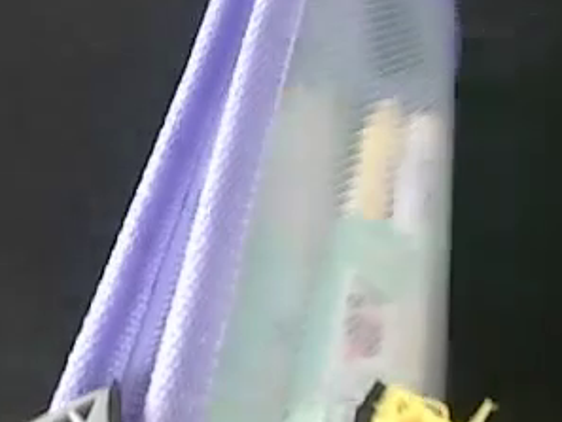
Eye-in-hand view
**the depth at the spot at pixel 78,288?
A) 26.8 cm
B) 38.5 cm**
A

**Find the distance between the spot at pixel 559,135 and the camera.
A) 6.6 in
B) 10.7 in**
B

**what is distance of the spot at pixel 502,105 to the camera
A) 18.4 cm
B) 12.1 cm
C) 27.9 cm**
C

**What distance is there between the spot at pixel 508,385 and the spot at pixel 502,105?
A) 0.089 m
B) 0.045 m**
A

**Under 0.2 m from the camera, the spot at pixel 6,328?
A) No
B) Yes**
A

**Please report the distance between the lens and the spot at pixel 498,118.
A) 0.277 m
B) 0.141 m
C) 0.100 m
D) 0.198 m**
A

